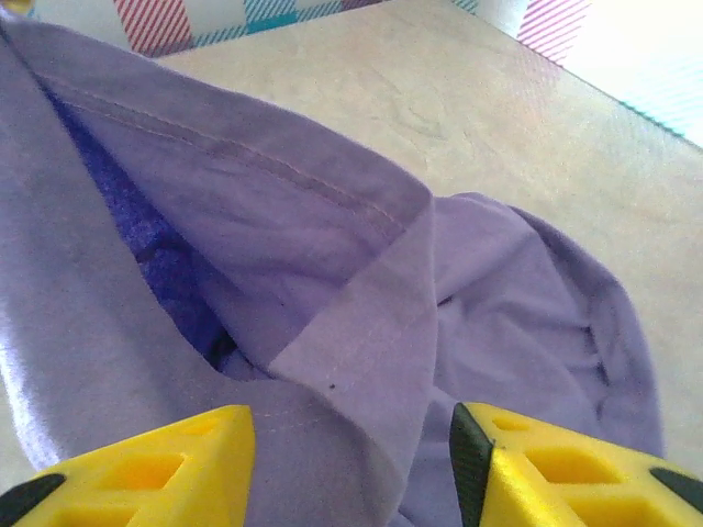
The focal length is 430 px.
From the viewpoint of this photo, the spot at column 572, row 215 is 0.41 metres away.
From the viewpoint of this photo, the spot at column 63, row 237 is 0.11 metres away.
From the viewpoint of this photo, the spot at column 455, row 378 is 0.27 metres away.
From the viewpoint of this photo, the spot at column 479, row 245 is 0.33 metres away.
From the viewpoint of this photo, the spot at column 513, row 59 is 0.58 metres away.
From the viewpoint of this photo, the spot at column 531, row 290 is 0.34 metres away.
